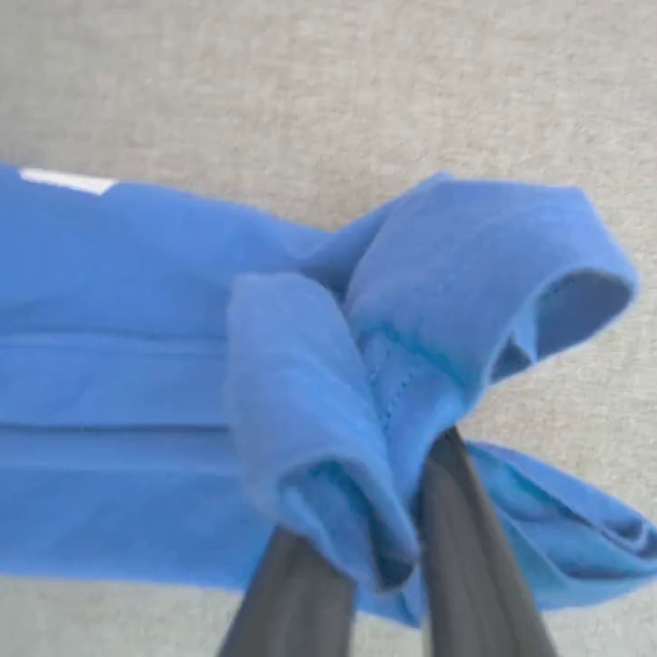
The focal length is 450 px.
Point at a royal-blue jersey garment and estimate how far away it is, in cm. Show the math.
Position in the image: (120, 372)
Endpoints: (191, 584), (211, 200)
Size in the image = sqrt((211 - 191)**2 + (584 - 200)**2) = 385 px
Physical size ~ 11.9 cm
Distance from the camera = focal length * physical size / size in the image = 450 * 11.9 / 385 = 13.9 cm
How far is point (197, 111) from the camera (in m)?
0.137
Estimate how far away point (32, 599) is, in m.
0.149
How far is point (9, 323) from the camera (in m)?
0.127
